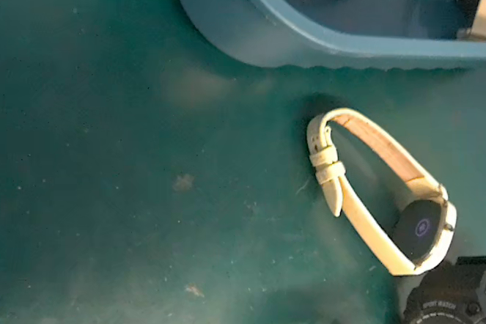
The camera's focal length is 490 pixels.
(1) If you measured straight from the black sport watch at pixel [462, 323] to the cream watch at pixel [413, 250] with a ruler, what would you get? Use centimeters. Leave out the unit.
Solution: 3
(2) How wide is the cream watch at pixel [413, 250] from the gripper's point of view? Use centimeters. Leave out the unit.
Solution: 4
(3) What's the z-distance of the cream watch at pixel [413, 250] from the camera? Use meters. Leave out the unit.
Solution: 0.22
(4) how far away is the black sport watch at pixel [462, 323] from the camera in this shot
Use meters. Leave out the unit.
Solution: 0.21
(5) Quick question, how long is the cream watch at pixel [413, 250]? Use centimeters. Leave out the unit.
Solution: 8
